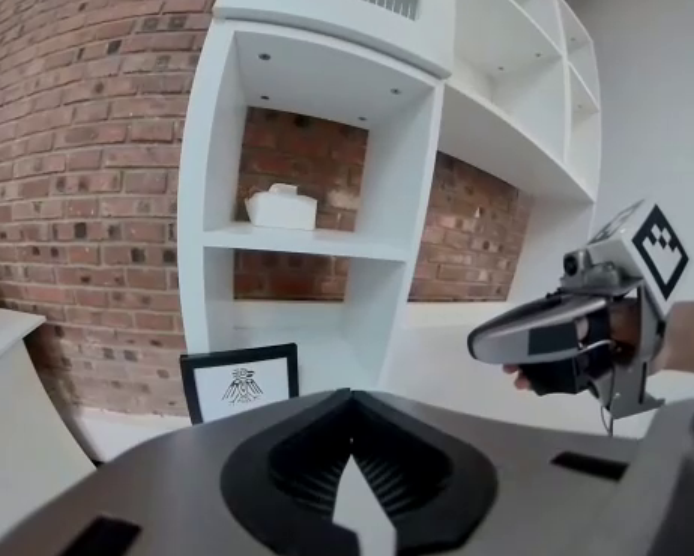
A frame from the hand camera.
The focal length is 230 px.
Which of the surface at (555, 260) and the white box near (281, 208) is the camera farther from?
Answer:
the surface at (555, 260)
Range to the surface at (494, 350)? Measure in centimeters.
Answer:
15.0 cm
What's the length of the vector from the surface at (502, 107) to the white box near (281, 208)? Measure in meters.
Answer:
0.720 m
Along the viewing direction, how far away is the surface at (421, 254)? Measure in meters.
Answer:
0.710 m
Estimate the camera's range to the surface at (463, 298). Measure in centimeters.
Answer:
84.3 cm
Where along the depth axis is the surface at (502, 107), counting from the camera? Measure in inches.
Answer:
20.0 in
